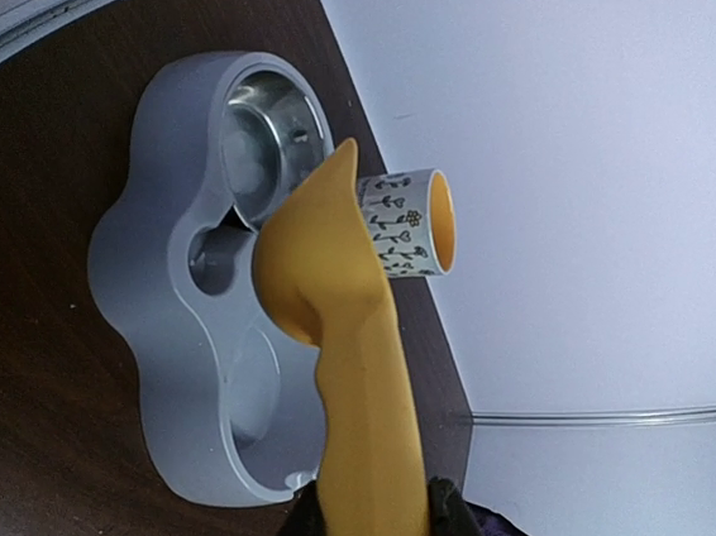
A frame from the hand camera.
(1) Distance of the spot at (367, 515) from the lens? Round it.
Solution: 3 inches
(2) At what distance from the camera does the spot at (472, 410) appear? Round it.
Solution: 43 inches
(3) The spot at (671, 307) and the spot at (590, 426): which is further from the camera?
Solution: The spot at (590, 426)
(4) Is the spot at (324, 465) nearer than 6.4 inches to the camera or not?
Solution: Yep
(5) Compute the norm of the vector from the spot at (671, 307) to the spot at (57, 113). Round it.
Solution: 35 inches
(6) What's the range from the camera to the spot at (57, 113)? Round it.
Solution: 7 inches
